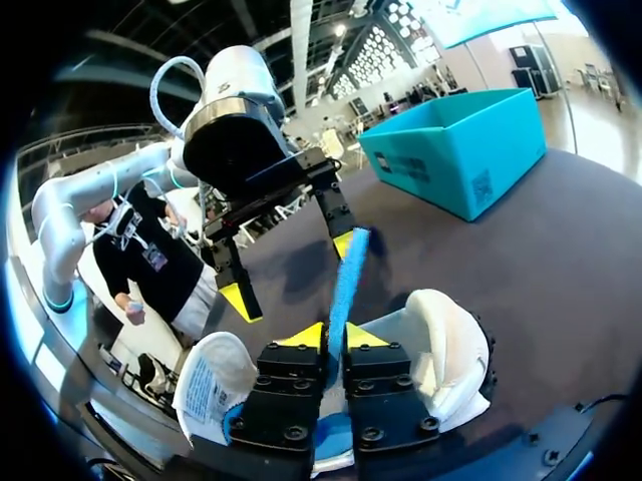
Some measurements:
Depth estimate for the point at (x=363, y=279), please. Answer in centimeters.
30.8 cm.
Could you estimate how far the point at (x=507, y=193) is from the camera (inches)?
Close to 9.8 in.
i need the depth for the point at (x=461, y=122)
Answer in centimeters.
Around 19.1 cm.
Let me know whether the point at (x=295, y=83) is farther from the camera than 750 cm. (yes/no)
no
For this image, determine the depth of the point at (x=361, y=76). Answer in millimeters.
I'd say 4890 mm.
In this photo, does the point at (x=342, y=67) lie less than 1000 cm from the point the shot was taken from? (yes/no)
yes
